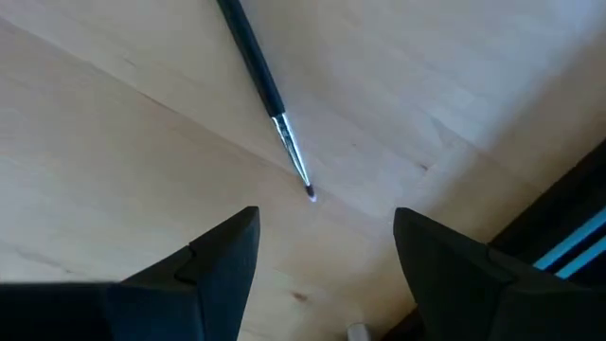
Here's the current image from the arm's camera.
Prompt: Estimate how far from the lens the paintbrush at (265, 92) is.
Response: 10.4 cm

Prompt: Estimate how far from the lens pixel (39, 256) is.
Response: 13.4 cm

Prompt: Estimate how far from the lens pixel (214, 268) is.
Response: 6.6 cm

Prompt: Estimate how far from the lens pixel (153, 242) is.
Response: 13.3 cm

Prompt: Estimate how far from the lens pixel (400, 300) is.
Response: 15.7 cm

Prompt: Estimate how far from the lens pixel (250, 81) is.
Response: 10.4 cm

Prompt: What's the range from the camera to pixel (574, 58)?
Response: 10.6 cm

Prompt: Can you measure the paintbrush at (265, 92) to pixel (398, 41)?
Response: 4.7 cm

